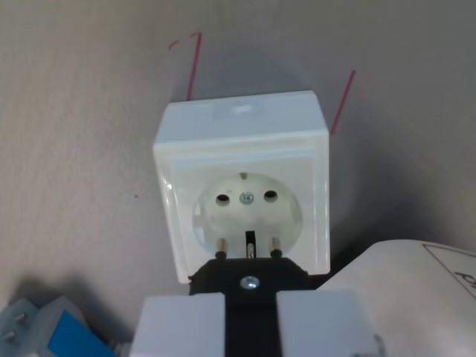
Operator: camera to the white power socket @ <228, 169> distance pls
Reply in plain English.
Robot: It's roughly 15.3 centimeters from the lens.
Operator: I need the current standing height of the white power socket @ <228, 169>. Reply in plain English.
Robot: It stands 5.1 centimeters high.
